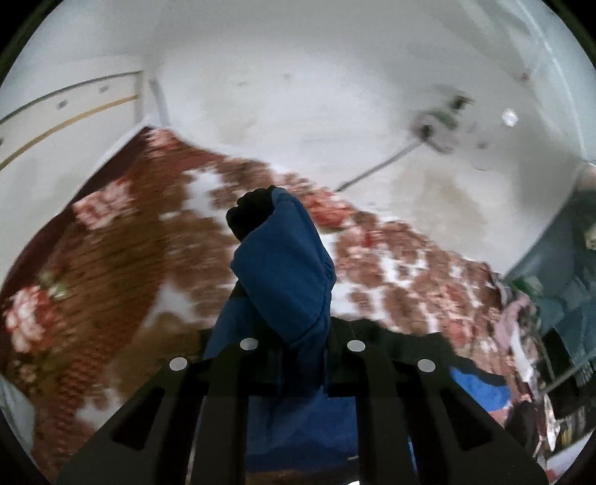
Prompt: Which of the spot at pixel (339, 352) and the spot at pixel (341, 295) is the camera farther from?
Response: The farther one is the spot at pixel (341, 295).

Prompt: I'd like the distance from the camera to the spot at pixel (362, 118).
Response: About 61.6 centimetres from the camera.

Prompt: please estimate depth for the spot at pixel (402, 265)
Response: About 75.1 centimetres.

Prompt: Quick one: depth of the spot at pixel (163, 218)?
Response: The spot at pixel (163, 218) sits about 41.5 centimetres away.

Prompt: Tell me the distance from the viewpoint to the spot at pixel (190, 229).
Response: Its depth is about 44.0 centimetres.

Prompt: So how far is the spot at pixel (123, 179) from the spot at pixel (163, 218)?
Response: 15.8 centimetres

Prompt: I want to know how far the spot at pixel (123, 179) is from the camera.
Response: I'd say 39.1 centimetres.

